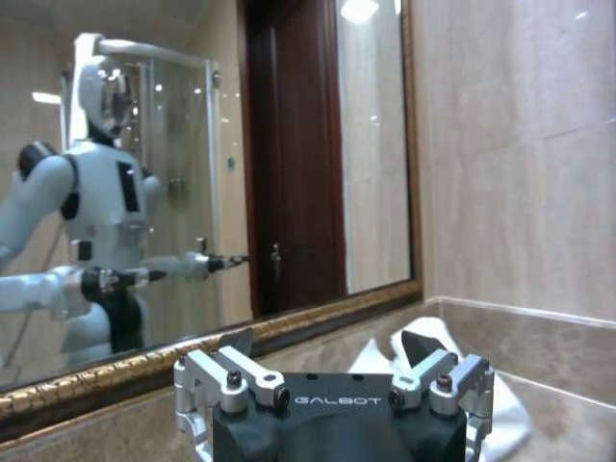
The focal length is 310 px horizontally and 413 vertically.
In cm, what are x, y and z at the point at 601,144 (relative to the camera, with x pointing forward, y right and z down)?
(60.6, 55.3, -12.5)

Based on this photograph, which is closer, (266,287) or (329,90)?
(329,90)

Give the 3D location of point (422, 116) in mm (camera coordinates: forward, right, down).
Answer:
(888, 306, -244)

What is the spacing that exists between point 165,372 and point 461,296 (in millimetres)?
702

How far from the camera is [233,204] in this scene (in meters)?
1.83

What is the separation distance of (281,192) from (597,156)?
1122 millimetres

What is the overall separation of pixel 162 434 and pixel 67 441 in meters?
0.10

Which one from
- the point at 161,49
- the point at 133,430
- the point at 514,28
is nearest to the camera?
the point at 133,430

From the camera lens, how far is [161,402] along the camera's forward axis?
0.42m

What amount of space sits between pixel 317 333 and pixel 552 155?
56.9 cm

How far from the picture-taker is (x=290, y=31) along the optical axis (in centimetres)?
141.8

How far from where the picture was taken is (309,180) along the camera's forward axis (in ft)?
4.30

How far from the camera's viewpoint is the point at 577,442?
51.8 centimetres

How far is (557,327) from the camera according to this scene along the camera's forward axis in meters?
0.65

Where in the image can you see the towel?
(500,405)

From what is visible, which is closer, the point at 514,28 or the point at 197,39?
the point at 514,28

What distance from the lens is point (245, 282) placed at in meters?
1.67

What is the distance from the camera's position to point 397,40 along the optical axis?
2.733 ft
